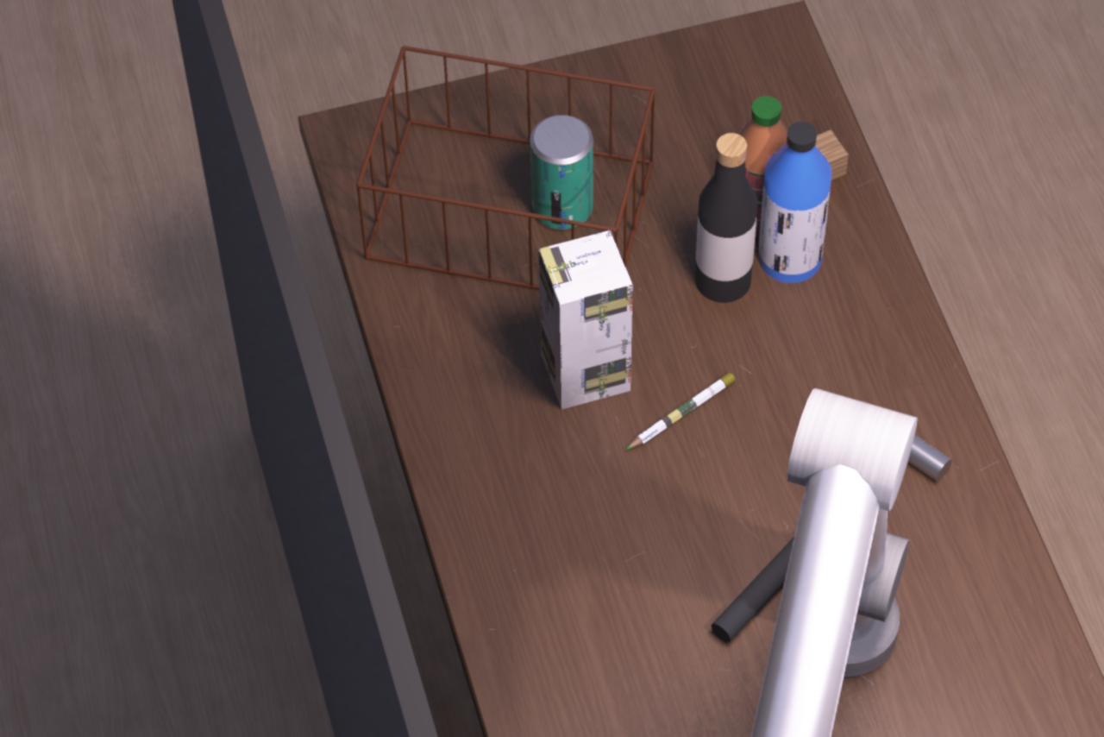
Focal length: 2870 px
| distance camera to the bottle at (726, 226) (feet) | 10 |
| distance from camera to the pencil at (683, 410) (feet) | 10 |
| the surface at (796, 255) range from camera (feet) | 10 |
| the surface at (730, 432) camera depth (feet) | 10 |
